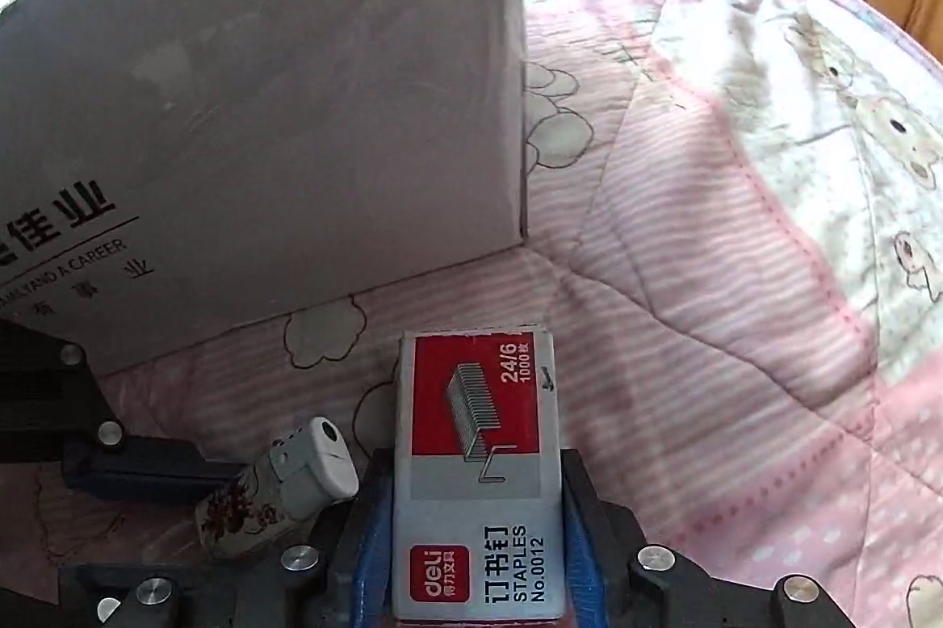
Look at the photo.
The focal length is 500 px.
<question>Does the box at <475, 475> measure less than 5.3 cm from side to side?</question>
<answer>Yes.</answer>
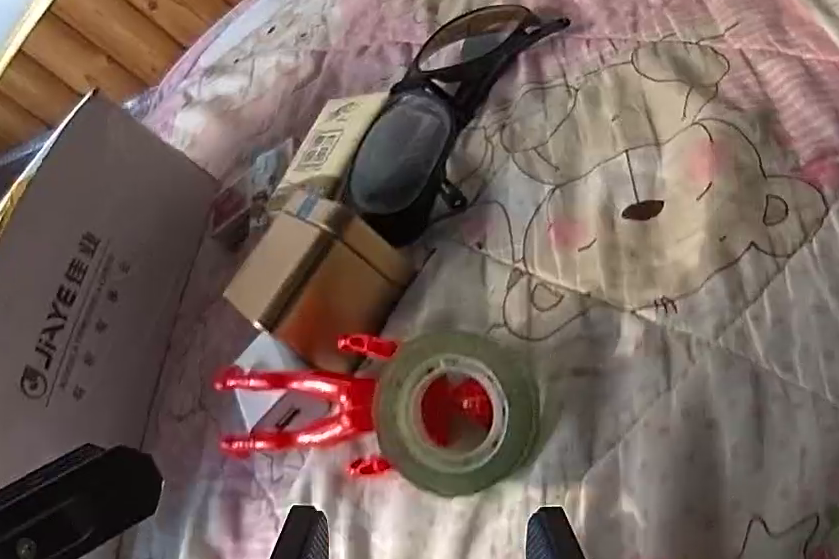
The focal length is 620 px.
<question>Does the cardboard box at <317, 281> measure less than 10 cm from side to side?</question>
<answer>Yes.</answer>
